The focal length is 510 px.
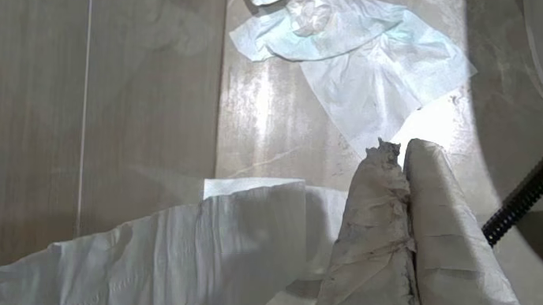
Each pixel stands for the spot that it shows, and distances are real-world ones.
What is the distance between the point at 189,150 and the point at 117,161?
5.66 inches

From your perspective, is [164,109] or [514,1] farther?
[514,1]

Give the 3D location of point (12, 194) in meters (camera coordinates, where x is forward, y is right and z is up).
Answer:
(0.279, -0.125, -0.021)

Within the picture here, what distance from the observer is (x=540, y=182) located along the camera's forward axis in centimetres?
54.3

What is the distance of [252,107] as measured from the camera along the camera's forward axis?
0.600 metres

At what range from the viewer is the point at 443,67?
1.846 feet

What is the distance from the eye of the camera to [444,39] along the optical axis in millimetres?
564

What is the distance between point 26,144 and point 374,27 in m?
0.394

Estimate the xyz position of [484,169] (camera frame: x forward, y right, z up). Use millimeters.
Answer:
(554, 238, -18)

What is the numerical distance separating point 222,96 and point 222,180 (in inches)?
3.67

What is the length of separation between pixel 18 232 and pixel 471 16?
0.483m

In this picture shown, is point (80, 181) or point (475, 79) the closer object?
point (80, 181)

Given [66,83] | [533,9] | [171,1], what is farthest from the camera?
[533,9]

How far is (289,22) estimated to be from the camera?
0.586 meters

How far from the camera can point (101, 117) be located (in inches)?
14.02

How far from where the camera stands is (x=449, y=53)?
56.3cm

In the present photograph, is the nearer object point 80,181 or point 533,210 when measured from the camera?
point 80,181

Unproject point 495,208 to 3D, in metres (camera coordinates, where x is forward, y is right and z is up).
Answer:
(0.551, 0.250, -0.061)

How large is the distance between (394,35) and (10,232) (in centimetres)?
42.7

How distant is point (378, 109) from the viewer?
22.57 inches

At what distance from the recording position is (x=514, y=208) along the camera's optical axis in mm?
545

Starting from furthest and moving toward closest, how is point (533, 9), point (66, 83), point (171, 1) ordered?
point (533, 9)
point (171, 1)
point (66, 83)

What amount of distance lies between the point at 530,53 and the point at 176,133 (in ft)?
1.262
